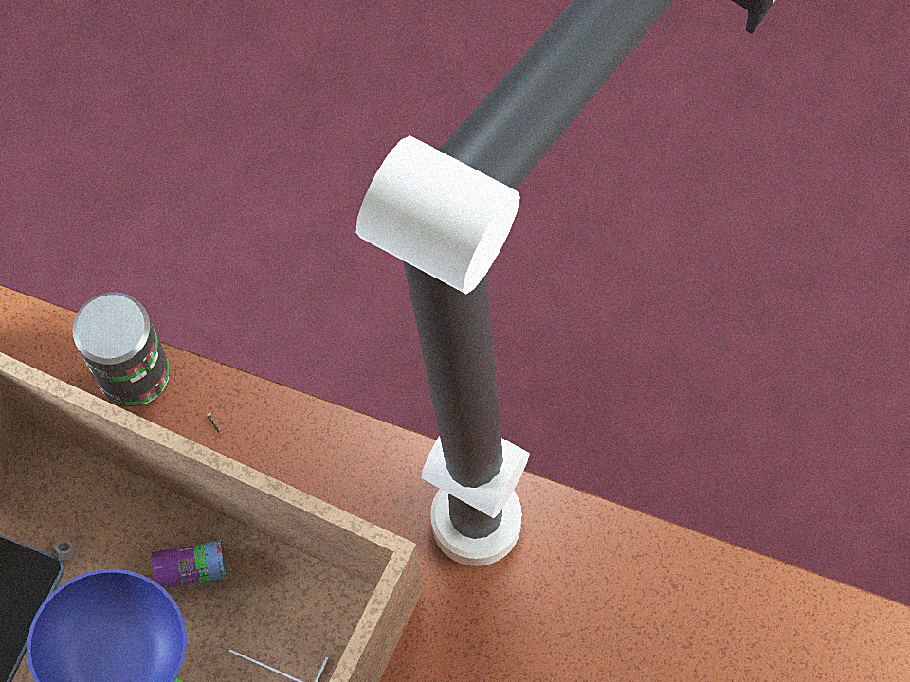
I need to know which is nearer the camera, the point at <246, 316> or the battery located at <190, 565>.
The battery located at <190, 565>.
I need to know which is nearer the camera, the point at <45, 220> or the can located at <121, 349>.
The can located at <121, 349>.
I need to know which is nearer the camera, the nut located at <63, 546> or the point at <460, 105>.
The nut located at <63, 546>.
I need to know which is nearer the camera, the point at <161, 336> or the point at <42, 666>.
The point at <42, 666>.
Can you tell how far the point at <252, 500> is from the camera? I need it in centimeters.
164 cm.
